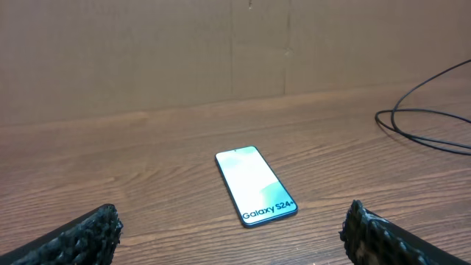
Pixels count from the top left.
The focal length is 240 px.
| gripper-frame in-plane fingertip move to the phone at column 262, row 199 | Right 3.5 centimetres / down 14.8 centimetres |
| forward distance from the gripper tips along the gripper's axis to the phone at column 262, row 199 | 17.8 centimetres |
